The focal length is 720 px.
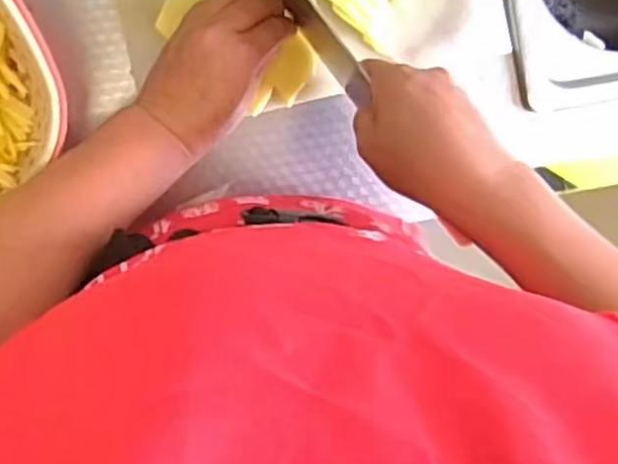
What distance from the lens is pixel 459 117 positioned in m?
0.402

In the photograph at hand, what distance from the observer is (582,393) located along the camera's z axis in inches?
8.90

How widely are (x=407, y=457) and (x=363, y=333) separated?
0.139 ft

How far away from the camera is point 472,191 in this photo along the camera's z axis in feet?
1.274

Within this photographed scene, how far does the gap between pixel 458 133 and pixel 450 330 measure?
0.182 meters

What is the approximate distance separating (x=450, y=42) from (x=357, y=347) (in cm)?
38.2

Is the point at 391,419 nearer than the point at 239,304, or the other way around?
the point at 391,419

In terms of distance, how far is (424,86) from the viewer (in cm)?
40.7

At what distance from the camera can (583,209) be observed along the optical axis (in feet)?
5.067

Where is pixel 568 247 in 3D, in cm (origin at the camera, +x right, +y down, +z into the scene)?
(12.9, 0.5, 37.3)

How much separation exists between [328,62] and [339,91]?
23mm

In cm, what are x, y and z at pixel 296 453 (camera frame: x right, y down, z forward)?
(-0.4, 5.5, 19.6)

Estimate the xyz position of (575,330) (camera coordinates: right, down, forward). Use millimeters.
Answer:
(88, 30, 251)

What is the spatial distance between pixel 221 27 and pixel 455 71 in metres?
0.202

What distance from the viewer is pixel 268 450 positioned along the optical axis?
19.5 cm

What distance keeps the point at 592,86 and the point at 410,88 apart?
0.802 feet

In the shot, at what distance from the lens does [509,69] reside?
566 millimetres

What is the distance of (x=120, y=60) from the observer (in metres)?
0.503

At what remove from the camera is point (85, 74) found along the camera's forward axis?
516 mm
